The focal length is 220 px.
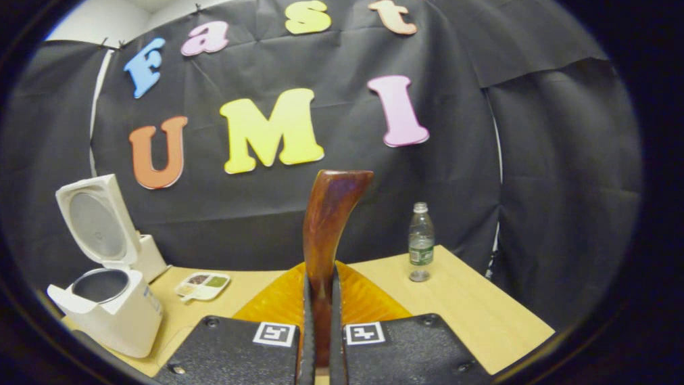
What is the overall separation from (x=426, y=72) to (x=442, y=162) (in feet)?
1.37

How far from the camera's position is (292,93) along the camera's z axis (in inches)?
27.77

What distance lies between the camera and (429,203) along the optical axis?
79.0cm

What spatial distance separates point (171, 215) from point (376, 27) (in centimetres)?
124.7

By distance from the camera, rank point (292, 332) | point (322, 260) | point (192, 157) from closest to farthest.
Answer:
point (292, 332)
point (322, 260)
point (192, 157)

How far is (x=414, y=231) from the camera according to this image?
487 mm

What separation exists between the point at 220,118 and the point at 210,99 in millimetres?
104

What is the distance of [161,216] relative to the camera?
626 mm

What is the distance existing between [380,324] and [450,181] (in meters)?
0.83

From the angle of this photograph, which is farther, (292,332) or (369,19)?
(369,19)

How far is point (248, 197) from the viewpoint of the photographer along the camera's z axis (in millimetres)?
722

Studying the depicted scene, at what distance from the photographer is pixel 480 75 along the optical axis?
670 mm

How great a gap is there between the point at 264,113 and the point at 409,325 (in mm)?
802

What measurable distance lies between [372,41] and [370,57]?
0.332 feet

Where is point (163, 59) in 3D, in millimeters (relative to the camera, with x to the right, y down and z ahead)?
(-765, -650, 510)

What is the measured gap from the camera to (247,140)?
701 millimetres

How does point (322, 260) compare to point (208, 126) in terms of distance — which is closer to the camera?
point (322, 260)

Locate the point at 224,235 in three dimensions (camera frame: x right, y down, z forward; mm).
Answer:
(-439, 191, 717)

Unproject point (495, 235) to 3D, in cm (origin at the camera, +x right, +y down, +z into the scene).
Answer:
(73.4, 24.4, 81.9)

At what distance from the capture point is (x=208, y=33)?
554 mm

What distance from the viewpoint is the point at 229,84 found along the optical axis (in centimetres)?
64.7

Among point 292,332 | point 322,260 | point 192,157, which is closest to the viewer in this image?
point 292,332

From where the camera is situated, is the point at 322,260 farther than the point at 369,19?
No
